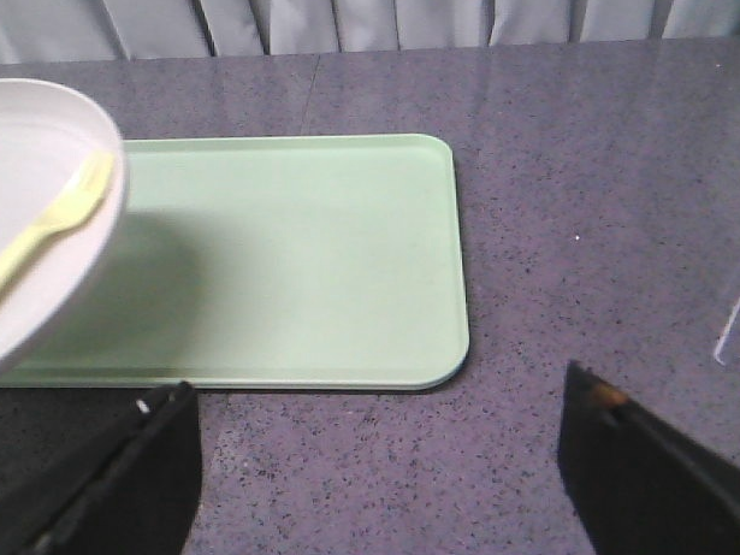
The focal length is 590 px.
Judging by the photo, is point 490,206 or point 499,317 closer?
point 499,317

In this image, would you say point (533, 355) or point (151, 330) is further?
point (151, 330)

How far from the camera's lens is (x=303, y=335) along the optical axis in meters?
0.38

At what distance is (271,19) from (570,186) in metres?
0.40

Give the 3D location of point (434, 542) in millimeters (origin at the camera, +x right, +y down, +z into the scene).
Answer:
(31, 125, 287)

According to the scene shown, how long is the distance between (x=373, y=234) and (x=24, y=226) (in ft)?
0.74

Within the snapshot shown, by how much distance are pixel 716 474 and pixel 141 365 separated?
13.58 inches

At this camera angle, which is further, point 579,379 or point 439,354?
point 439,354

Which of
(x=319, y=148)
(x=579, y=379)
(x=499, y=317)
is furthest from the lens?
(x=319, y=148)

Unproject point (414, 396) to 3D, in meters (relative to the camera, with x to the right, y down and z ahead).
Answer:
(0.026, 0.069, 0.344)

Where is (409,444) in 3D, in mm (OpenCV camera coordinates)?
(21, 90, 323)

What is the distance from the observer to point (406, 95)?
1.976ft

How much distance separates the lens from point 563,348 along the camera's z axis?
362 mm

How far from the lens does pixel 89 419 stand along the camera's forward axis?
1.138 ft

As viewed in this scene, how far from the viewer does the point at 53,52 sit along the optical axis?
71.0 centimetres

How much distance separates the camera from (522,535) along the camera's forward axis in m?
0.29

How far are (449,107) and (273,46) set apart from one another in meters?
0.25

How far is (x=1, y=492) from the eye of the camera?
0.32m

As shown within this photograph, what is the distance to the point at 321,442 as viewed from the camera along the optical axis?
327 millimetres

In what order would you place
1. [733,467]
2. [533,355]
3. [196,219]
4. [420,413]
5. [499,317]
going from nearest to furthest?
[733,467], [420,413], [533,355], [499,317], [196,219]

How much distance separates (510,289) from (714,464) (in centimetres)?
32.2

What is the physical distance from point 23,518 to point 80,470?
0.46 inches

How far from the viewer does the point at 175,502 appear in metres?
0.10
